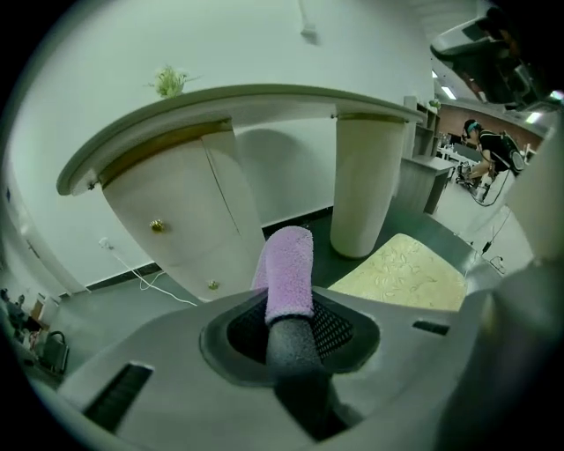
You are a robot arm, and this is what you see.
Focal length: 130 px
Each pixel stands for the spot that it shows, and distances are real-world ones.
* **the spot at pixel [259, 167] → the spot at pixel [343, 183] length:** 18.2 in
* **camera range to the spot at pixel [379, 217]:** 21.5 in
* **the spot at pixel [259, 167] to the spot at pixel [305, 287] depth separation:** 25.0 in
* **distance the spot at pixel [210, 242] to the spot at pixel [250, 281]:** 9.0 in
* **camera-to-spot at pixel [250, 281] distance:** 17.0 in
